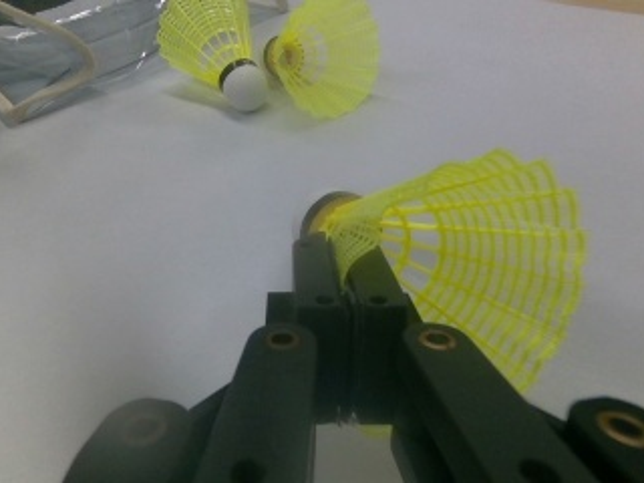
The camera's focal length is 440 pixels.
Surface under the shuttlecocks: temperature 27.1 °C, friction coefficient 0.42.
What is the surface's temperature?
The surface's temperature is 27.1 °C.
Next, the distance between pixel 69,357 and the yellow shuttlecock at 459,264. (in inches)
5.7 in.
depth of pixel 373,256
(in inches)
4.1 in.
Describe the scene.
A black gripper reaches over a white surface, with its fingers at a yellow shuttlecock. Two more yellow shuttlecocks lie further back, near a shiny silvery item with a pale strap or handle at the upper left.
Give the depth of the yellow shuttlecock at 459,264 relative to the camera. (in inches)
6.3 in.
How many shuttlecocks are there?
There are three shuttlecocks in view.
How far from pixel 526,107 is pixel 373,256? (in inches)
7.2 in.
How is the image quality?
Slightly soft and grainy.
